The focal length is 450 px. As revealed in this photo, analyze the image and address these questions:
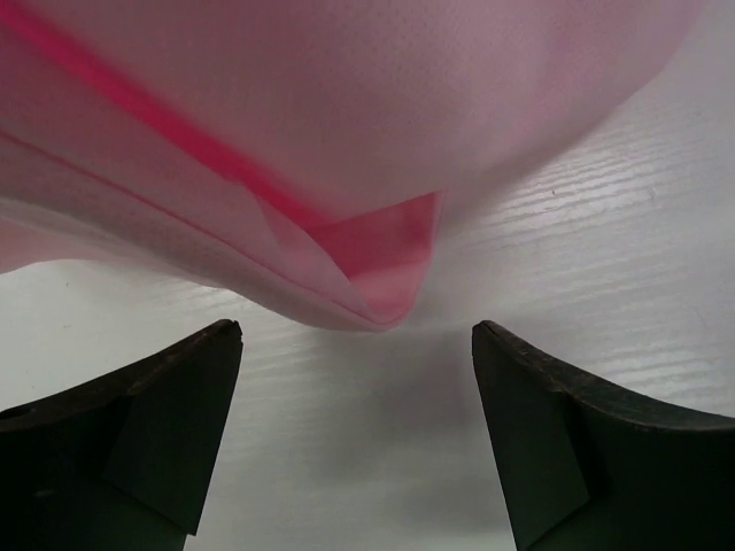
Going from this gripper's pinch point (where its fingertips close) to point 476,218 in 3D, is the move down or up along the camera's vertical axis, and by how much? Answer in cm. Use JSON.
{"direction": "up", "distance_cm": 4.0}

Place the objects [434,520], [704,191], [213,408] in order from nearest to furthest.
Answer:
[213,408]
[704,191]
[434,520]

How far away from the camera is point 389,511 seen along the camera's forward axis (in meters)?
0.181

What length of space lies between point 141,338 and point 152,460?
12.2 centimetres

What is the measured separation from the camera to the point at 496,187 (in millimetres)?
168

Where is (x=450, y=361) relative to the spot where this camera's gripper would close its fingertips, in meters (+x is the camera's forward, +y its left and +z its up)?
(0.025, -0.037, -0.014)

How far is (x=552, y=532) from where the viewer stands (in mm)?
88

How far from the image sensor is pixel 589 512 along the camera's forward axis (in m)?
0.073

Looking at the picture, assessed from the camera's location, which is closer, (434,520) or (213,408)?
(213,408)

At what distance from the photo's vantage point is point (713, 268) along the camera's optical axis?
15.5 cm

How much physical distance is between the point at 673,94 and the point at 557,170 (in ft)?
0.151

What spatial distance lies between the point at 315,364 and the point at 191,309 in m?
0.061

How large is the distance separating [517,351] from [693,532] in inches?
2.33

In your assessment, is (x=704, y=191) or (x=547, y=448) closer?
(x=547, y=448)

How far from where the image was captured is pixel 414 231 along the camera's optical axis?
173 millimetres

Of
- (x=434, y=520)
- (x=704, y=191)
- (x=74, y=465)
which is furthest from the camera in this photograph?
(x=434, y=520)

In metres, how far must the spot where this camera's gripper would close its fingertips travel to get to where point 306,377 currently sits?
0.048

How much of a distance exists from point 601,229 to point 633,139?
0.110ft

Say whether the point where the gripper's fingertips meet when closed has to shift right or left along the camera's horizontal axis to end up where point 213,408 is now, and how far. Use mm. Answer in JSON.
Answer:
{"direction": "left", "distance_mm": 40}

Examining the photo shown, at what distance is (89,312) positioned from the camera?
0.209 metres

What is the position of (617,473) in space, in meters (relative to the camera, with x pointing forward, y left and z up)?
(0.064, -0.035, -0.028)

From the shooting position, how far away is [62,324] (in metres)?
0.213

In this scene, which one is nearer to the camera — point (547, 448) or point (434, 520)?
point (547, 448)

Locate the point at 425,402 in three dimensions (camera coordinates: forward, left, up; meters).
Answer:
(0.176, -0.022, -0.047)

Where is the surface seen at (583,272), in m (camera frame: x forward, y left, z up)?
(0.164, -0.078, 0.003)

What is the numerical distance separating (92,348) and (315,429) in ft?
0.375

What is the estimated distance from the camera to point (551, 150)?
0.539ft
